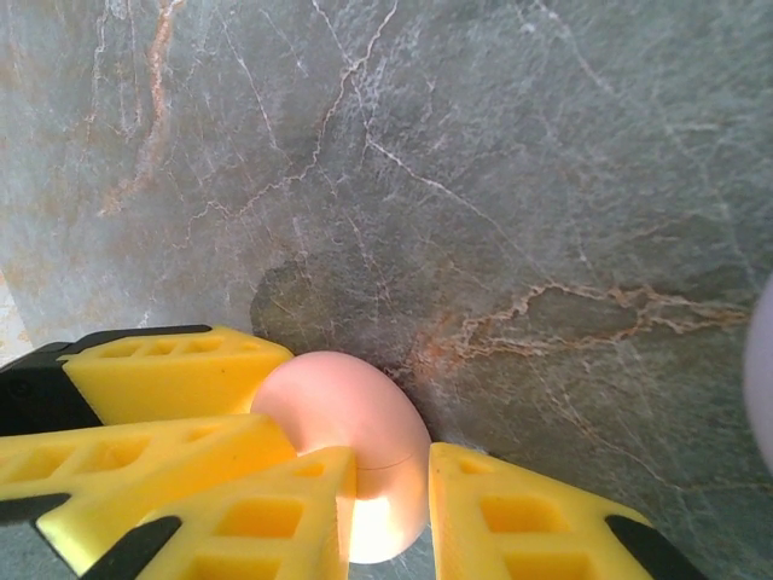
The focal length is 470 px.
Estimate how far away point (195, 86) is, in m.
0.12
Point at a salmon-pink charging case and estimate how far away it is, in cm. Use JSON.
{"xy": [329, 399], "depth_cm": 9.8}
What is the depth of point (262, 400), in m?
0.11
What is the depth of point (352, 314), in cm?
11.0
